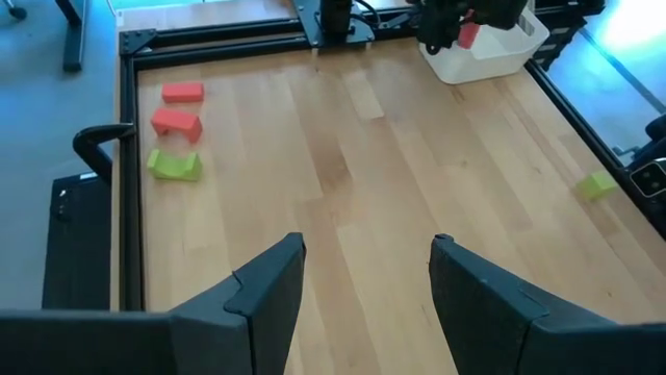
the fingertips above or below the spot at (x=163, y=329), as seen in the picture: above
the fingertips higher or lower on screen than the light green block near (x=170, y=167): lower
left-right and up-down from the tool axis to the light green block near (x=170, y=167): left: 24 cm, down: 7 cm
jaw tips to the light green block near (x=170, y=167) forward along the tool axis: 35 cm
